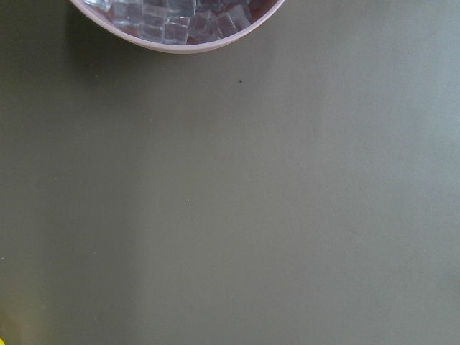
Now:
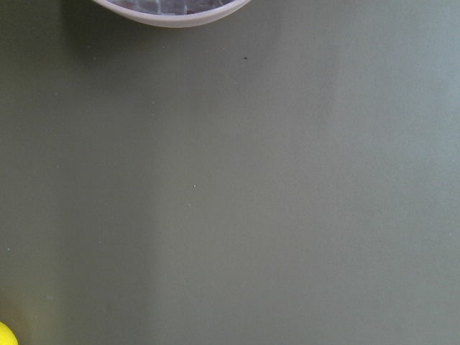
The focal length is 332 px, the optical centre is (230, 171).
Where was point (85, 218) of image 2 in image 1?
[80, 229]
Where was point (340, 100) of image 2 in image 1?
[326, 123]
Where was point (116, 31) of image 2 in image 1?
[118, 51]
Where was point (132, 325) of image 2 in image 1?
[123, 334]
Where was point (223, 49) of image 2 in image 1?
[219, 72]
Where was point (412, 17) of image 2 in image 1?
[393, 50]
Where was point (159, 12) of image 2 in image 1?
[162, 38]
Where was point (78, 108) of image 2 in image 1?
[78, 123]
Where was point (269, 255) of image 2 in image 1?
[257, 268]
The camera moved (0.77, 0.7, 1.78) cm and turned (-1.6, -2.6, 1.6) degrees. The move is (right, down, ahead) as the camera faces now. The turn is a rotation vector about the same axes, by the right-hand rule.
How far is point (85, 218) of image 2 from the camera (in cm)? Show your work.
Match in image 1: (80, 229)
Lens distortion: small
Corrected for the turn = (80, 229) rotated by (1.6, 2.6, -1.6) degrees = (100, 222)
Shift in x = 100 - 85 = 15 px
Pixels from centre = 100 - 230 = -130 px
Depth = (focal length * move right - pixels from centre * move ahead) / shift = (332 * 0.77 - (-130) * 1.78) / 15 = (255.64 - (-231.4)) / 15 = 487.04 / 15 = 32.5 cm
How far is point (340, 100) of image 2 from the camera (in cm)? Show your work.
Match in image 1: (326, 123)
Lens distortion: small
Corrected for the turn = (326, 123) rotated by (1.6, 2.6, -1.6) degrees = (341, 110)
Shift in y = 110 - 100 = 10 px
Pixels from centre = 110 - 171 = -61 px
Depth = (focal length * move down - pixels from centre * move ahead) / shift = (332 * 0.7 - (-61) * 1.78) / 10 = (232.4 - (-108.58)) / 10 = 340.98 / 10 = 34.1 cm
